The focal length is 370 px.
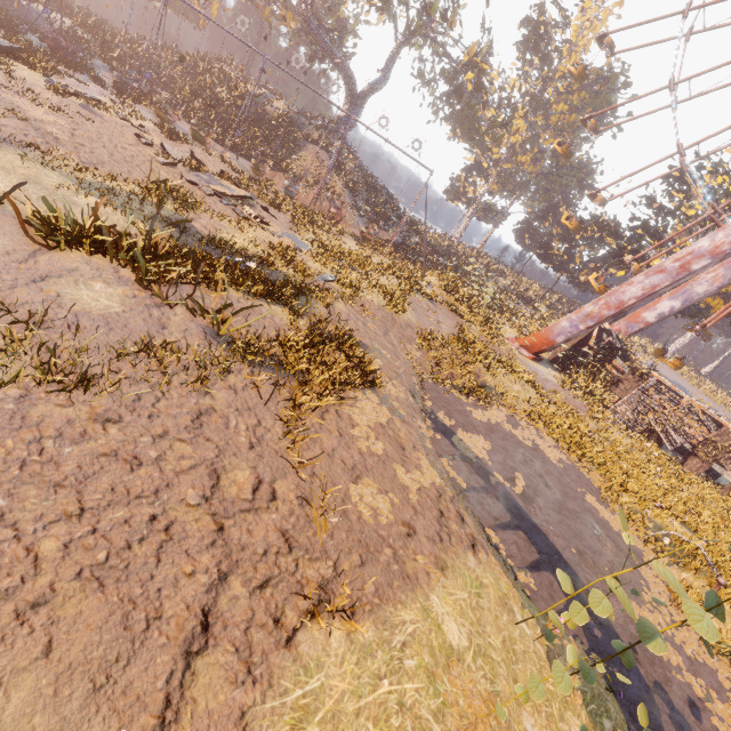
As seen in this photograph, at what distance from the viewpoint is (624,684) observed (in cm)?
615

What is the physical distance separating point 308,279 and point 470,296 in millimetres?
15171

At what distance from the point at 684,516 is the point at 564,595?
966cm

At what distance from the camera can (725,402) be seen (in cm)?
5144

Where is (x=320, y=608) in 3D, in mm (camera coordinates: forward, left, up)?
(4016, 496, -2667)

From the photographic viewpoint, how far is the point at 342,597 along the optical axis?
424cm

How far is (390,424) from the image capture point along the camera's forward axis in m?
7.85

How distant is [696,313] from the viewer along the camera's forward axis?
108 ft

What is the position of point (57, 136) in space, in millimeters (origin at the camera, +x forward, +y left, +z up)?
(10578, 8909, 6628)

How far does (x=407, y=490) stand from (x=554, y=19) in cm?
6885

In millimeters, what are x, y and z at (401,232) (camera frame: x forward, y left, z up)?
(38031, -3744, 13846)

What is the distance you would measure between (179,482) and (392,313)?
1067 cm

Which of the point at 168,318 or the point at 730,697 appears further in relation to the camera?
the point at 730,697

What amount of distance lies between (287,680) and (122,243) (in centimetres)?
769

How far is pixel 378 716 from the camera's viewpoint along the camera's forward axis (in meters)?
3.49

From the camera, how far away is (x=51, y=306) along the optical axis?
543 cm

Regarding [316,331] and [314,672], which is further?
[316,331]

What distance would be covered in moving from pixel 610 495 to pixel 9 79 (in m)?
24.8

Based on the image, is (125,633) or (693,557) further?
(693,557)

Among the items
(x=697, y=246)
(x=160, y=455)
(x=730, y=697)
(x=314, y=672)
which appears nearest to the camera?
(x=314, y=672)

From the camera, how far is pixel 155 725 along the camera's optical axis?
272 centimetres

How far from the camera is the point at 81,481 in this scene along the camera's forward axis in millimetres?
3836

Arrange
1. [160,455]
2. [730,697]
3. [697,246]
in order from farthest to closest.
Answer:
1. [697,246]
2. [730,697]
3. [160,455]
